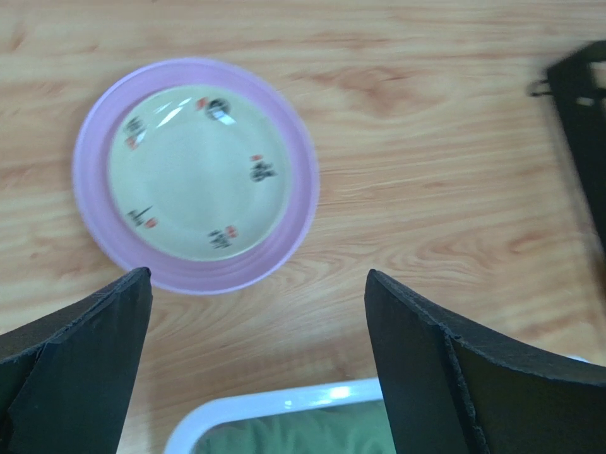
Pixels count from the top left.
From the cream plate at (x=199, y=171), is the gripper toward the left or right edge of the image? right
To be horizontally centred in the wrist-camera photo, does the pink plate at (x=194, y=278) need to move right or left? right
To reach the pink plate at (x=194, y=278), which vertical direction in the picture must the cream plate at (x=199, y=171) travel? down
